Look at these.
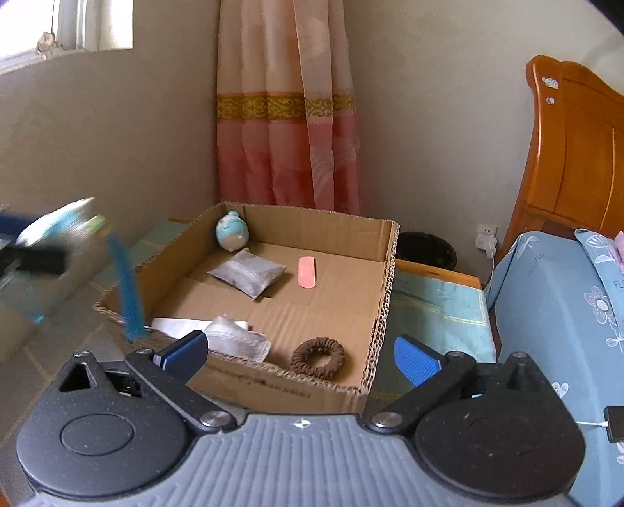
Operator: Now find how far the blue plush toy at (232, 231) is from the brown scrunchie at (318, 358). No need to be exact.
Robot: 0.21 m
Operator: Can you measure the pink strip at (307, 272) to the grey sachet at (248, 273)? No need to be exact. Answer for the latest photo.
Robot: 0.08 m
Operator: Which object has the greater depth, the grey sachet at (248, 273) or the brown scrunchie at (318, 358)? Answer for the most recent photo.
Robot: the grey sachet
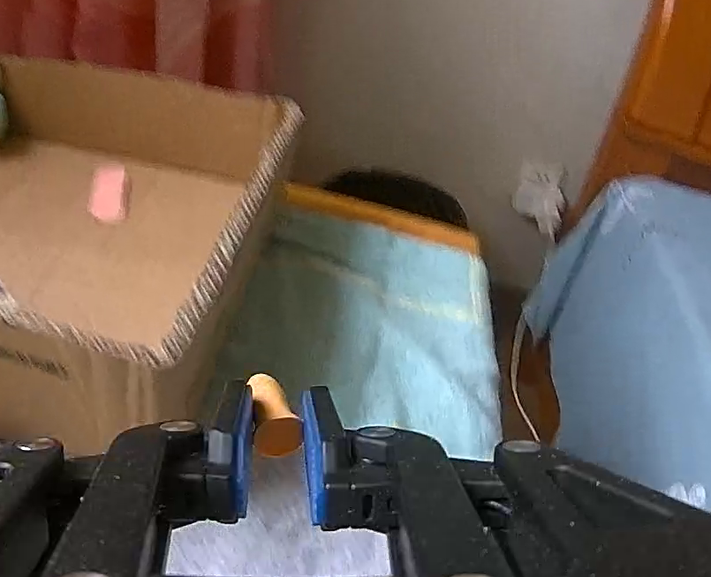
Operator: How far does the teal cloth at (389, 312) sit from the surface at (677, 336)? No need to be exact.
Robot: 0.46 m
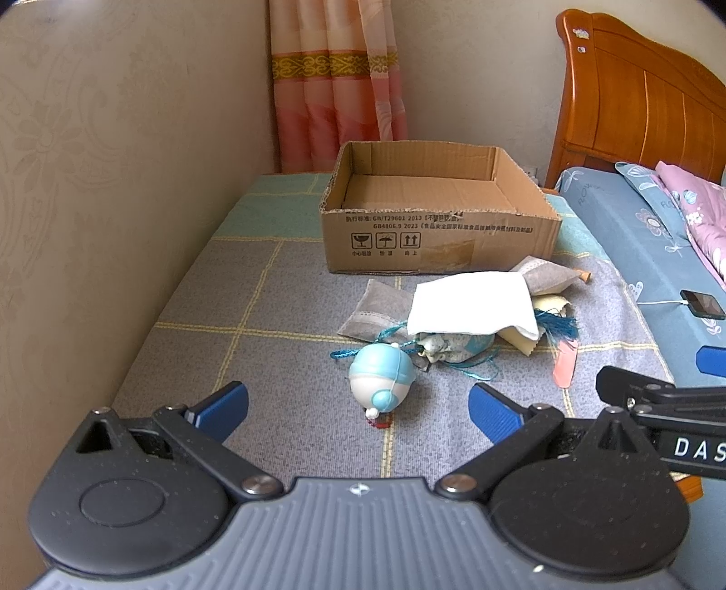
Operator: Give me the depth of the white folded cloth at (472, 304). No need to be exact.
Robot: 0.27 m
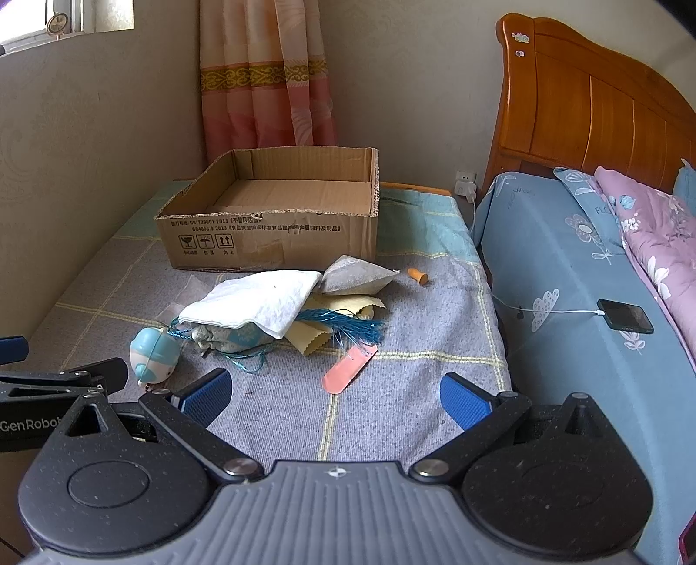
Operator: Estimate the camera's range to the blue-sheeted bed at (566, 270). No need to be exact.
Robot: 0.60 m
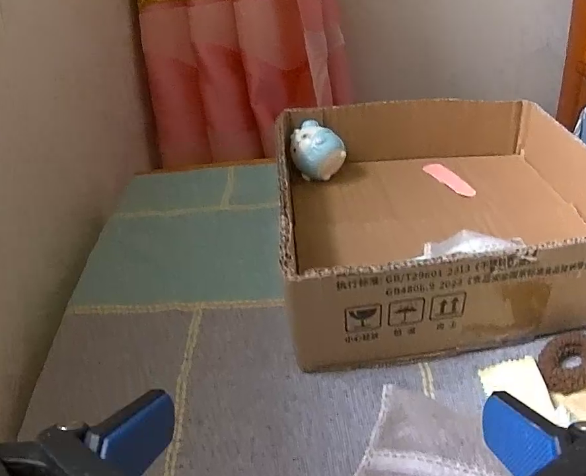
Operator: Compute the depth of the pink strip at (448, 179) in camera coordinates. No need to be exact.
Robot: 0.44 m
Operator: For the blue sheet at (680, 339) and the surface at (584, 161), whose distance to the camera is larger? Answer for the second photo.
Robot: the surface at (584, 161)
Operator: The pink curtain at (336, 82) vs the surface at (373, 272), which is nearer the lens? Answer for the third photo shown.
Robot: the surface at (373, 272)
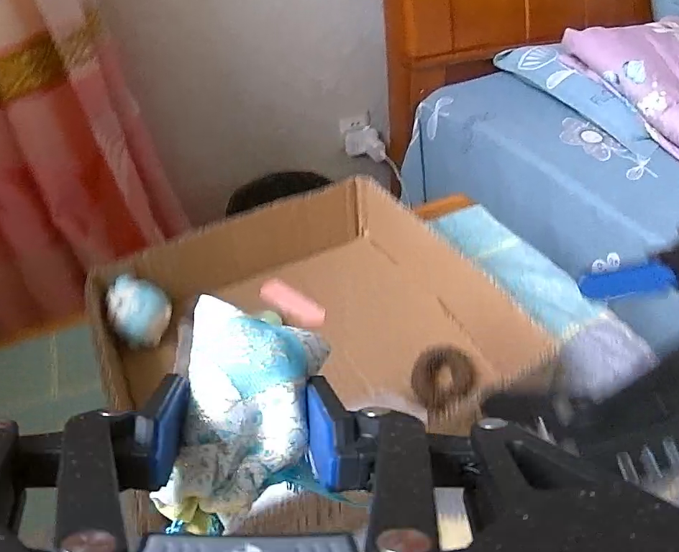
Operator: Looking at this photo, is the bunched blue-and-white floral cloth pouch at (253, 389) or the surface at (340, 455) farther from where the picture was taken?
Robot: the bunched blue-and-white floral cloth pouch at (253, 389)
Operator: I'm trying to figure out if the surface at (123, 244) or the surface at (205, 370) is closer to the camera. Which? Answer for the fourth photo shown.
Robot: the surface at (205, 370)
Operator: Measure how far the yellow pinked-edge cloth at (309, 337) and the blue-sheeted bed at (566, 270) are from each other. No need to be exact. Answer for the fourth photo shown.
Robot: 0.63 m
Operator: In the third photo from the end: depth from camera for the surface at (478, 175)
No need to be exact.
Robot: 1.18 m
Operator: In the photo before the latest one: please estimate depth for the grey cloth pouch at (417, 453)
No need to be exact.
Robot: 0.22 m
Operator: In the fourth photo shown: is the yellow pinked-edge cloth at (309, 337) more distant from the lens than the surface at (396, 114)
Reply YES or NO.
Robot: NO
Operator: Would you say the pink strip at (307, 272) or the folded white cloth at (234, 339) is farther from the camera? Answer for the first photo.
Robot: the pink strip
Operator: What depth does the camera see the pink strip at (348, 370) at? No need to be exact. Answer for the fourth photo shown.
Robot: 0.28 m
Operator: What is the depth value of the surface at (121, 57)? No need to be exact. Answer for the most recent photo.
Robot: 0.94 m
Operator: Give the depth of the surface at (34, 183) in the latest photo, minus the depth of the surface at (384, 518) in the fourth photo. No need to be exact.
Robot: 0.56 m
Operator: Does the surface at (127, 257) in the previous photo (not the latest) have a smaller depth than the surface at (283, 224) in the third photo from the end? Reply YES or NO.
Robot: NO
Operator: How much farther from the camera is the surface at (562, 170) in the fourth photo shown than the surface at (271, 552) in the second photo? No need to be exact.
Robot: 0.65 m
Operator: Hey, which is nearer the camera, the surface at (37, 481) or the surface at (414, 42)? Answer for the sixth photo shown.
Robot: the surface at (37, 481)
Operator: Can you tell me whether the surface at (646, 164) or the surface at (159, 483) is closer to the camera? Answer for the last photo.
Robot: the surface at (159, 483)
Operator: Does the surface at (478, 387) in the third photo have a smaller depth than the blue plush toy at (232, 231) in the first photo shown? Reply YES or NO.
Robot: YES
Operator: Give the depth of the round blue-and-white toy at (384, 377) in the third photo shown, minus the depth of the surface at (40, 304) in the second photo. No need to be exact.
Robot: -0.06 m
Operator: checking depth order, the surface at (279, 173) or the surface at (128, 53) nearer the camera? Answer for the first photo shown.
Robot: the surface at (128, 53)
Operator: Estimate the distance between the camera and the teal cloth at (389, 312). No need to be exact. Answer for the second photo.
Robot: 0.38 m
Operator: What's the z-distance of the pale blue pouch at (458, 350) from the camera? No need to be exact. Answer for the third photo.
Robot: 0.26 m
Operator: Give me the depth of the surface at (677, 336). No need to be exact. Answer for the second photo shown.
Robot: 0.68 m
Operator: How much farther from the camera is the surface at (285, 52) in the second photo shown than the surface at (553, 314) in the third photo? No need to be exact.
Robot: 0.79 m
